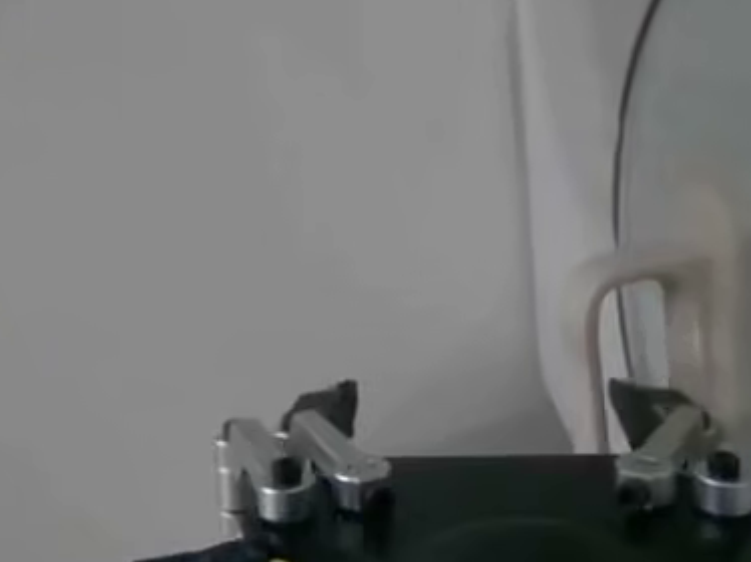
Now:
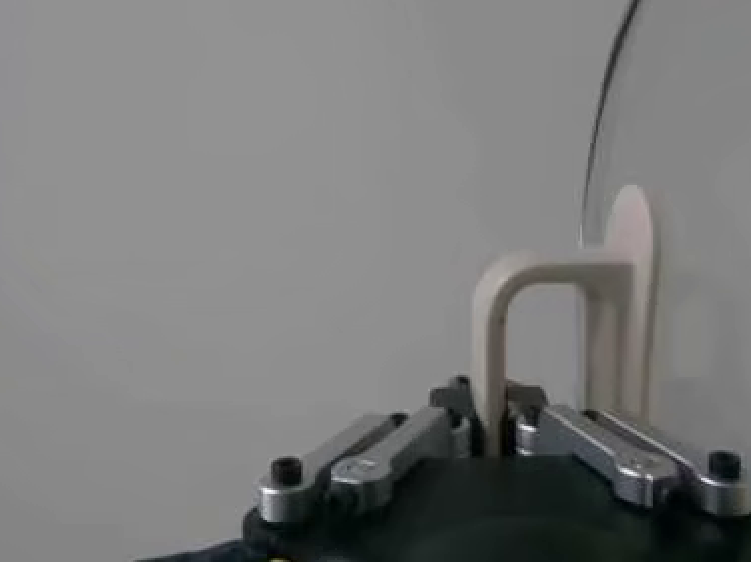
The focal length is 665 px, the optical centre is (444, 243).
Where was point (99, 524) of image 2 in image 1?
out of view
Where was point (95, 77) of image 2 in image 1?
out of view
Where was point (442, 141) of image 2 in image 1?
[15, 106]
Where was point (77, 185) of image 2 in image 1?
out of view
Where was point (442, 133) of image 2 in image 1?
[12, 96]
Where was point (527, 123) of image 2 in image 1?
[113, 80]
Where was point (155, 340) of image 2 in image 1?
out of view
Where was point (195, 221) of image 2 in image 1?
out of view
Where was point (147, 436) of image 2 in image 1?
out of view
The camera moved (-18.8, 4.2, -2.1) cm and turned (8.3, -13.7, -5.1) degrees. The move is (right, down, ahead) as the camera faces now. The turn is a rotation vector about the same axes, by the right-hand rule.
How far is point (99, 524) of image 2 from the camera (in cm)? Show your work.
Match in image 1: out of view, so can't triangulate
Depth: about 73.8 cm
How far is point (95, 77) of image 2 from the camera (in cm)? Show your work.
Match in image 1: out of view, so can't triangulate
Depth: about 61.6 cm
